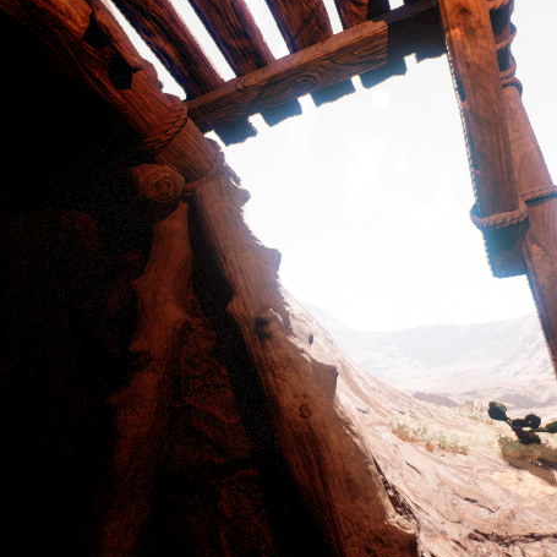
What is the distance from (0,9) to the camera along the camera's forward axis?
198 cm

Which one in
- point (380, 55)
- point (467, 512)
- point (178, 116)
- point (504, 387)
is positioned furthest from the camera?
point (504, 387)

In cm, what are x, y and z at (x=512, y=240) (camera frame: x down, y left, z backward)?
(-22, -131, -216)

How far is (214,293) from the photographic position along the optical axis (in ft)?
10.5

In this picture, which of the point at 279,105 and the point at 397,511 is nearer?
the point at 397,511

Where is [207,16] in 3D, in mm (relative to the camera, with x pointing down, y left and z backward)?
(-1770, 481, -2522)

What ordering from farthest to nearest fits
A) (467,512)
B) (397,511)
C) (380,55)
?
1. (467,512)
2. (380,55)
3. (397,511)

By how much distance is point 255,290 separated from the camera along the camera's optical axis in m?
2.58

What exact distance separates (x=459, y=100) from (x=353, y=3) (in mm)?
1100

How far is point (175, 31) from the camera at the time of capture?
2596 millimetres

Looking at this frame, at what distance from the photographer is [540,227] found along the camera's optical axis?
6.99 feet

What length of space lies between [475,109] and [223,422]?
233 cm

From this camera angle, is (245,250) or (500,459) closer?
(245,250)

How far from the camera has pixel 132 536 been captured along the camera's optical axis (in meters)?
2.35

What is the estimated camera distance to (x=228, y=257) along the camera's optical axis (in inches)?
106

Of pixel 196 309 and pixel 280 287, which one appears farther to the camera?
pixel 196 309

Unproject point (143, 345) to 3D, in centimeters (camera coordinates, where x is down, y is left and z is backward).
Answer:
(45, 91, -270)

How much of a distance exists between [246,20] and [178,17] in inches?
18.5

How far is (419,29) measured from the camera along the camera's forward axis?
244 cm

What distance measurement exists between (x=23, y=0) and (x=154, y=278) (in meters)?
1.85

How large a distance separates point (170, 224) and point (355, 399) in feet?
8.56

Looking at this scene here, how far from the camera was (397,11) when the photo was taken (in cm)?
244

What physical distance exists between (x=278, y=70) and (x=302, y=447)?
8.09 ft
